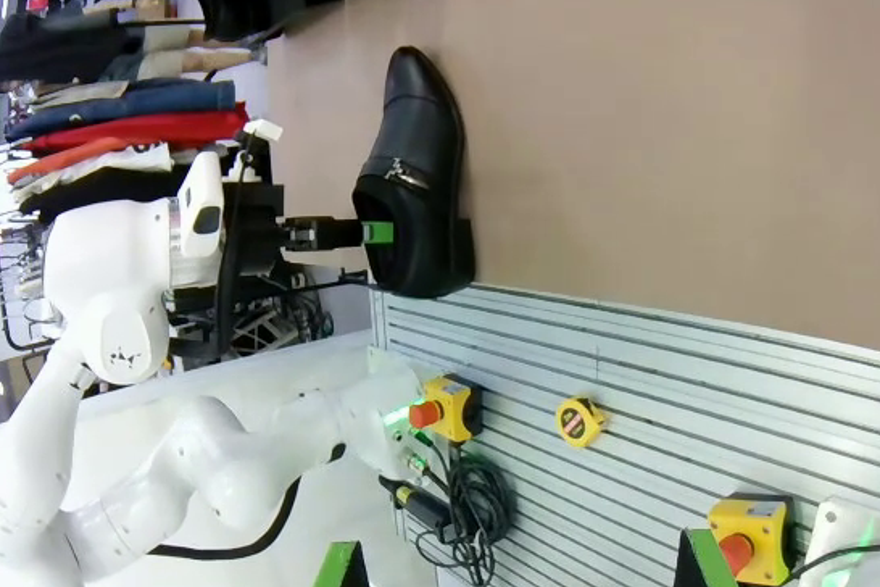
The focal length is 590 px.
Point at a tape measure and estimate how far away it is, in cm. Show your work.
Location: (579, 418)
Edges: (562, 405), (595, 438)
Span in pixels = √((595 − 562)² + (438 − 405)²) = 47 px
Actual span ≈ 5.9 cm
Distance = focal length × actual span ÷ span in pixels = 590 × 5.9 ÷ 47 = 74.1 cm
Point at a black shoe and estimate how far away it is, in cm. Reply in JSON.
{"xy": [406, 187], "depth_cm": 52.8}
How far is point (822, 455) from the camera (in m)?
0.503
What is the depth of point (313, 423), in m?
0.844
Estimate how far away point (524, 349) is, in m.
0.777
